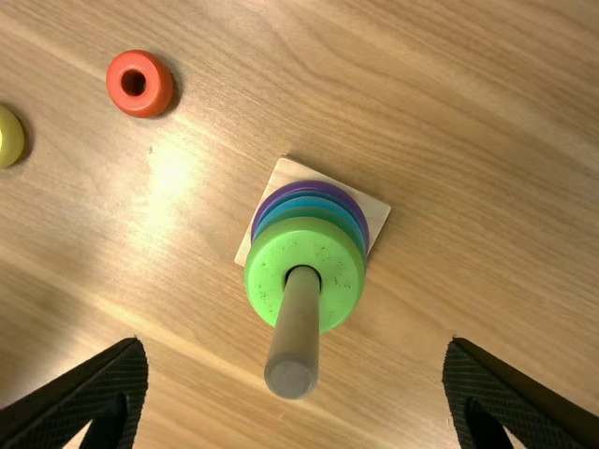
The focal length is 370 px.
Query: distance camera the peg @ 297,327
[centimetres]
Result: Its depth is about 10 cm.
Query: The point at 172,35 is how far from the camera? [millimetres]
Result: It's 249 mm away.
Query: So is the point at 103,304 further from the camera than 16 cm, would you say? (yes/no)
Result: Yes.
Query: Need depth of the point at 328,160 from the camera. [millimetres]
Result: 260 mm, roughly.
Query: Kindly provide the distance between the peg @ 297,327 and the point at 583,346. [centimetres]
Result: Estimated: 29 cm.
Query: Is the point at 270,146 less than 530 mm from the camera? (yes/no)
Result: Yes.
